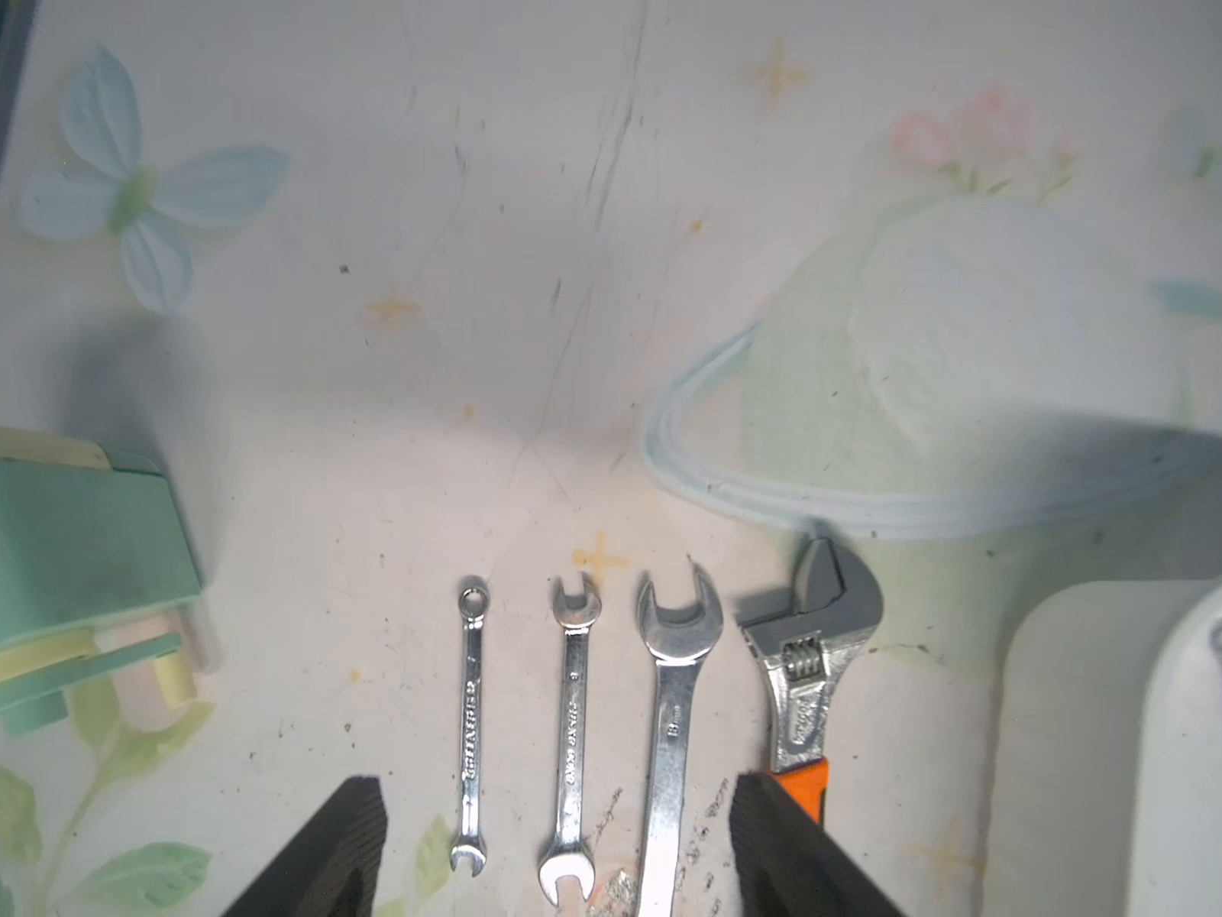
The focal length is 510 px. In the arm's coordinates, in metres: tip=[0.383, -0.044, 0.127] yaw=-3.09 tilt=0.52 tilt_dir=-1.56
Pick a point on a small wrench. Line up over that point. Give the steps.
Small wrench: at (467, 848)
Going straight down, the gripper lands at: (550, 629)
Error right in the image: about -0.035 m
Error up in the image: about -0.084 m
Image right, in the arm's axes = (cos(yaw), sin(yaw)) = (cos(-3.09), sin(-3.09)) = (-0.999, -0.052)
Image up, in the arm's axes = (-sin(yaw), cos(yaw)) = (0.052, -0.999)
Move = error right * image right + error up * image up = -0.035 * (-0.999, -0.052) + (-0.084) * (0.052, -0.999) = (0.031, 0.086) m
Target = tip + move = (0.383, -0.044) + (0.031, 0.086) = (0.414, 0.042) m
Length of the move = sqrt(0.031^2 + 0.086^2) = 0.091 m
Already lined up (within 0.02 m)? 0.091 >= 0.02, so no
